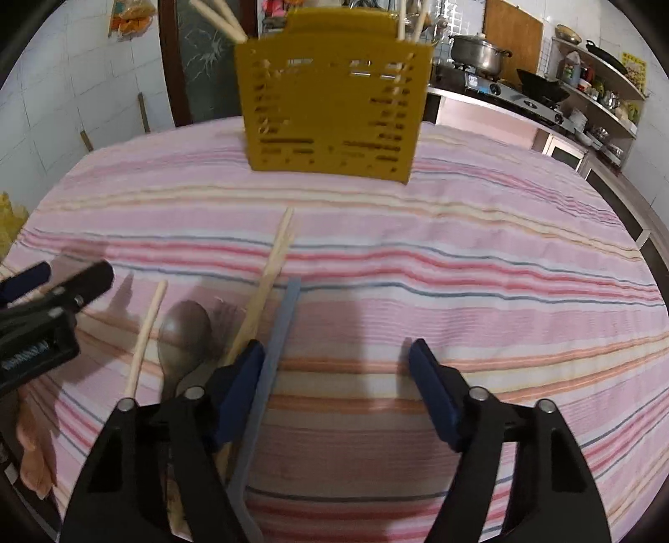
(1) How far back from the lens is the yellow slotted utensil holder @ <335, 108>? No need to be exact. Spell it out.
Solution: one hundred seventy-six millimetres
(2) How far back from the lens is the single chopstick @ <146, 334>? No need to be exact. Spell it out.
Solution: one hundred eighteen millimetres
(3) How far back from the lens is point <417, 61>? No need to be exact. Spell it out.
Solution: one hundred thirty-four millimetres
(4) How far back from the lens is the grey flat handle @ <284, 326>? No need to be exact. Spell it out.
Solution: one hundred twenty-five millimetres
(5) How far back from the lens is the blurred fork @ <226, 318>? No need to be exact. Spell it out.
Solution: one hundred twenty-seven millimetres
(6) How far back from the lens is the spoon @ <183, 334>? No need to be exact. Spell it out.
Solution: one hundred sixteen millimetres
